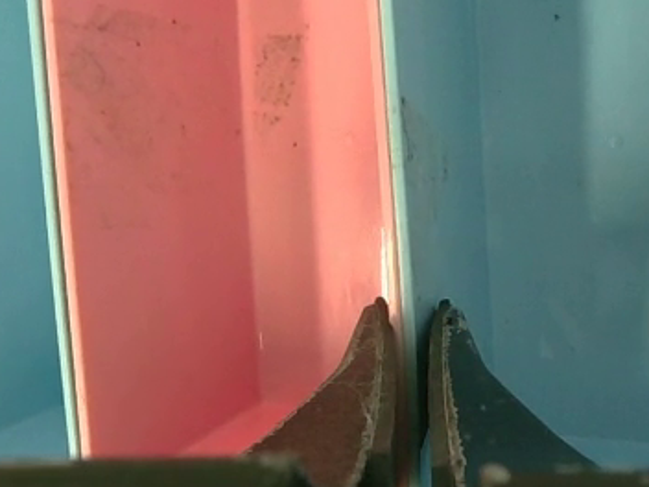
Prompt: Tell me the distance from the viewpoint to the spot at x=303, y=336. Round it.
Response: 23 cm.

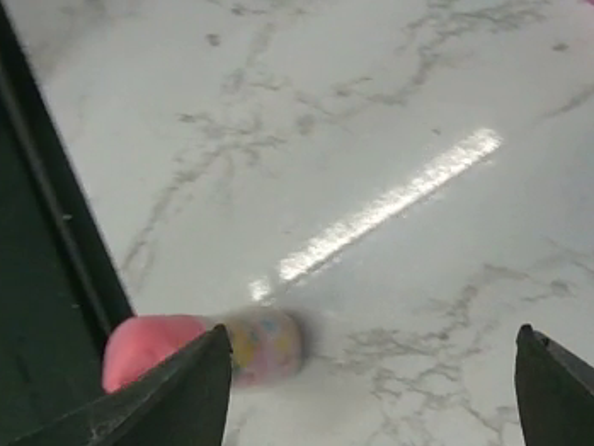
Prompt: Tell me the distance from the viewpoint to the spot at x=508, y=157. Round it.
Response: 36 cm.

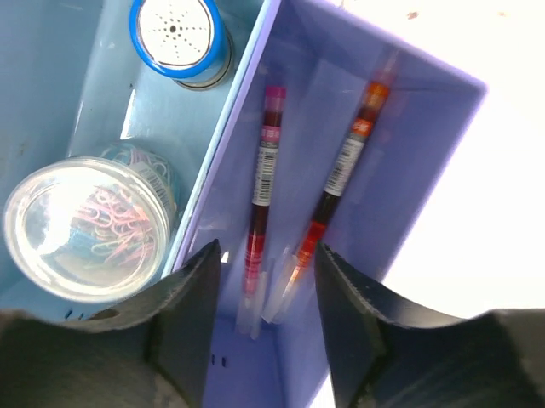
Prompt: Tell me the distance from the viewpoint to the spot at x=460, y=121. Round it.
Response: 11 cm.

